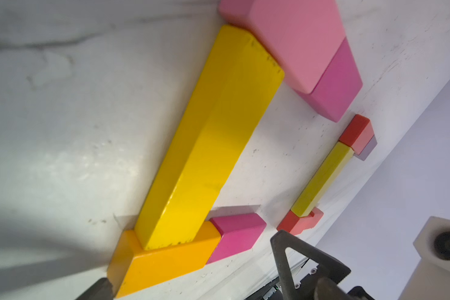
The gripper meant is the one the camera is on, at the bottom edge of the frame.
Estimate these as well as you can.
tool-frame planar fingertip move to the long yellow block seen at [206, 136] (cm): left 0; up 7
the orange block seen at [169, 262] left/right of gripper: left
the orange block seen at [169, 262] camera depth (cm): 11
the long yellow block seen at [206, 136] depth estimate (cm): 8
